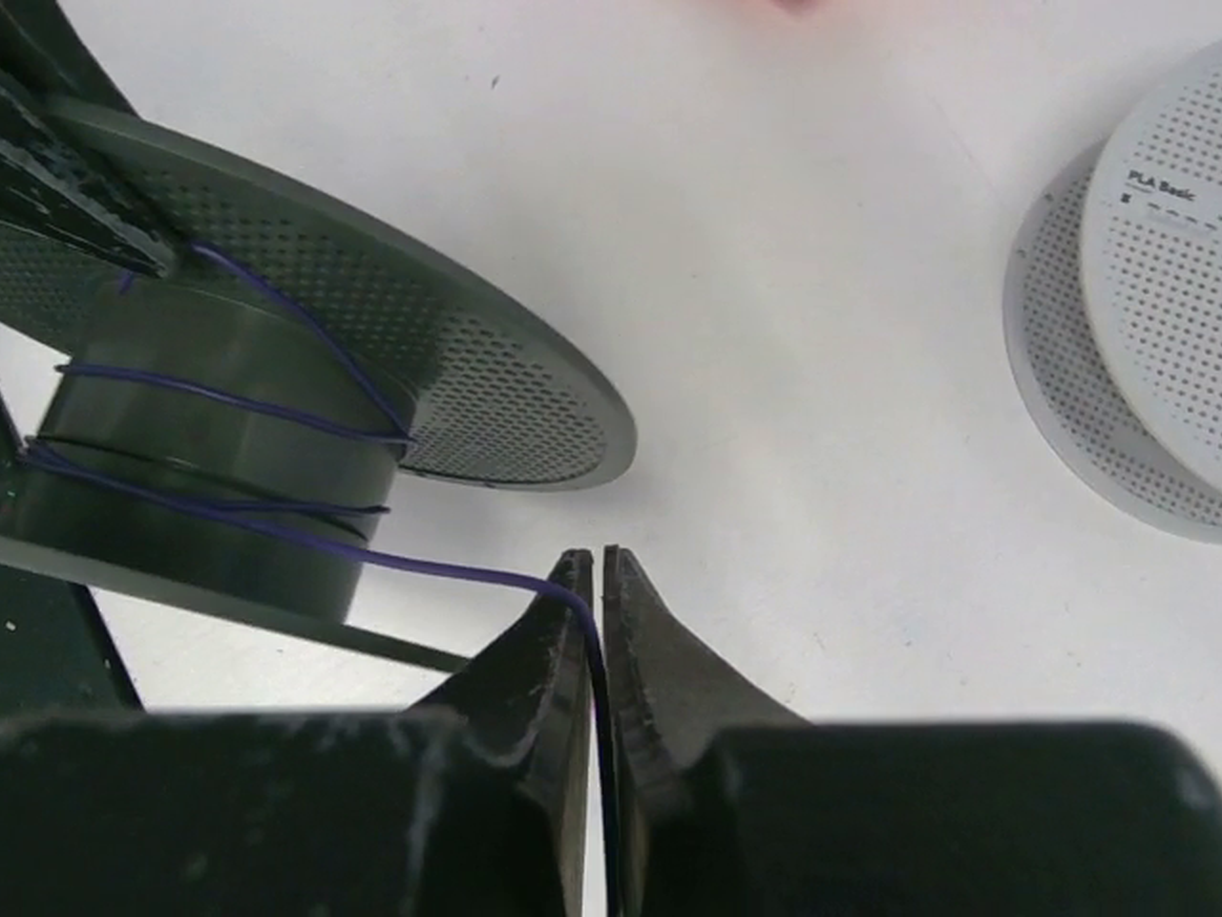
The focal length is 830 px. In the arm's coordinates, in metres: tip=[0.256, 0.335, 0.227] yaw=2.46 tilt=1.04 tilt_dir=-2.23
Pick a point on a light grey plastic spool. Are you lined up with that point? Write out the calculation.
Light grey plastic spool: at (1100, 440)
Going straight down, the gripper lands at: (618, 585)
Gap right in the picture: about 0.209 m
Gap up in the picture: about 0.061 m
Picture right, in the arm's axes = (cos(yaw), sin(yaw)) = (cos(2.46), sin(2.46)) = (-0.777, 0.630)
Picture up, in the arm's axes = (-sin(yaw), cos(yaw)) = (-0.630, -0.777)
Move = gap right * picture right + gap up * picture up = 0.209 * (-0.777, 0.630) + 0.061 * (-0.630, -0.777) = (-0.201, 0.084) m
New position = tip + move = (0.256, 0.335) + (-0.201, 0.084) = (0.055, 0.419) m
Distance to move = sqrt((-0.201)^2 + 0.084^2) = 0.218 m
Lined up (within 0.02 m)? 0.218 >= 0.02, so no
